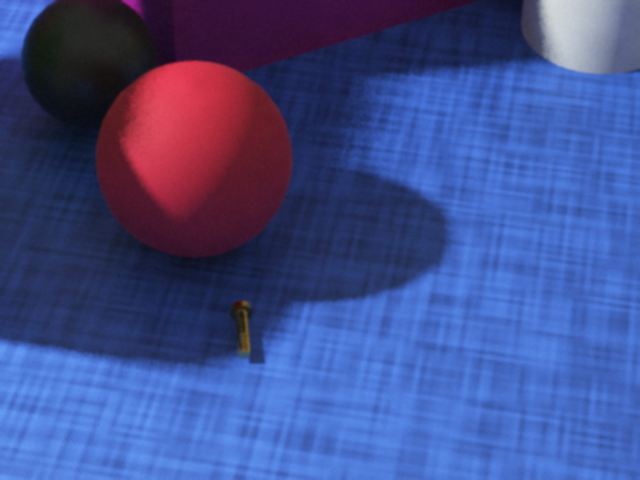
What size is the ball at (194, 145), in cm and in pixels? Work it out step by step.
Real span ≈ 6.5 cm
Edges: (194, 61), (194, 256)
Span in pixels = 256 - 61 = 195 px
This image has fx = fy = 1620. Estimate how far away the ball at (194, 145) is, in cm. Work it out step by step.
Depth = focal length · real span / span in pixels = 1620 · 6.5 / 195 = 54.0 cm
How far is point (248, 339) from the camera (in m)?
0.53
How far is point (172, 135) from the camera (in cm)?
51.9
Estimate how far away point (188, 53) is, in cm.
62.1
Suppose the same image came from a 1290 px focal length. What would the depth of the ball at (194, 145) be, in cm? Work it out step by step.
Depth = focal length · real span / span in pixels = 1290 · 6.5 / 195 = 43.0 cm
